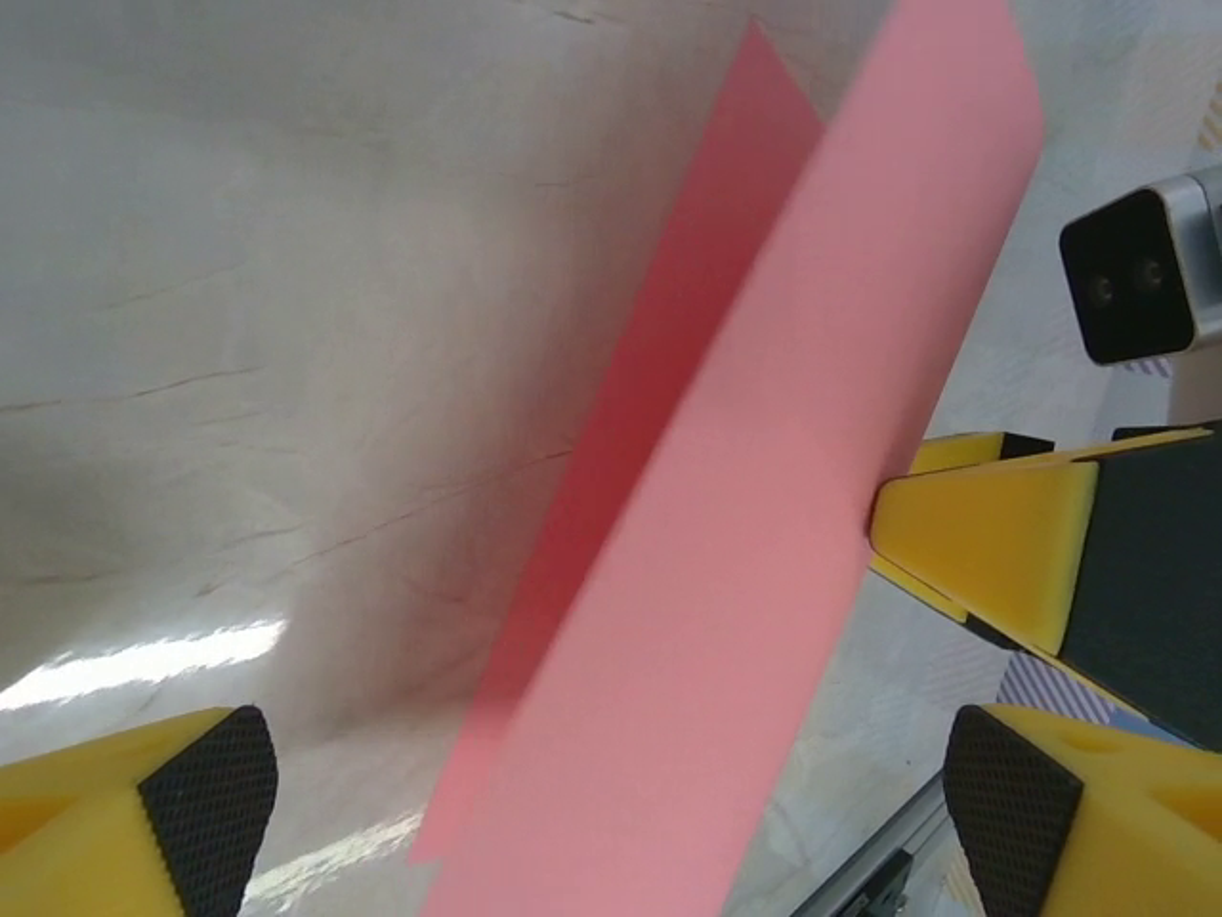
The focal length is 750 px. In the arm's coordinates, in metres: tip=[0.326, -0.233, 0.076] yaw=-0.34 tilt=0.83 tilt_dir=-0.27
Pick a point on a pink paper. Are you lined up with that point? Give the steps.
Pink paper: at (760, 132)
Spot straight below the gripper: (356, 576)
Gap right in the picture ≈ 0.112 m
Gap up in the picture ≈ 0.071 m
Picture right, in the arm's axes = (cos(yaw), sin(yaw)) = (cos(-0.34), sin(-0.34)) = (0.943, -0.333)
Picture up, in the arm's axes = (-sin(yaw), cos(yaw)) = (0.333, 0.943)
Move = gap right · picture right + gap up · picture up = 0.112 · (0.943, -0.333) + 0.071 · (0.333, 0.943) = (0.129, 0.030) m
New position = tip + move = (0.326, -0.233) + (0.129, 0.030) = (0.455, -0.203) m
Distance to move = √(0.129² + 0.030²) = 0.132 m
Lined up (within 0.02 m)? 0.132 ≥ 0.02, so no
